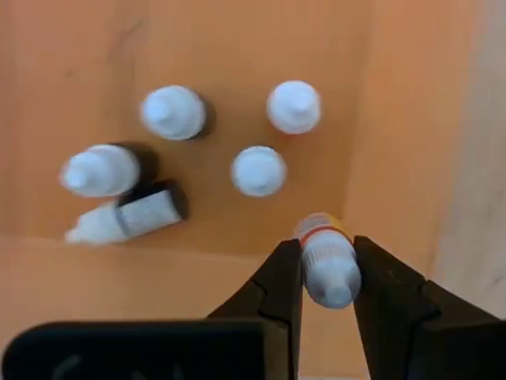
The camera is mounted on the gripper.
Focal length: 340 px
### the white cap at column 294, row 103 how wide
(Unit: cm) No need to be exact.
About 2 centimeters across.

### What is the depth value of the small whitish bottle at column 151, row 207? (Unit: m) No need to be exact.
It's 0.13 meters away.

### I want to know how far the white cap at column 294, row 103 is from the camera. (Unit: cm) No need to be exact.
Close to 11 centimeters.

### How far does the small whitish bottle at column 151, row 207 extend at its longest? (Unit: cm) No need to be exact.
close to 6 centimeters

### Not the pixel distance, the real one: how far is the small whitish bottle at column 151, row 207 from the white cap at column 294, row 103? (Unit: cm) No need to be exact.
The distance is about 7 centimeters.

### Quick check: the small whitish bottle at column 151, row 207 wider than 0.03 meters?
Nope.

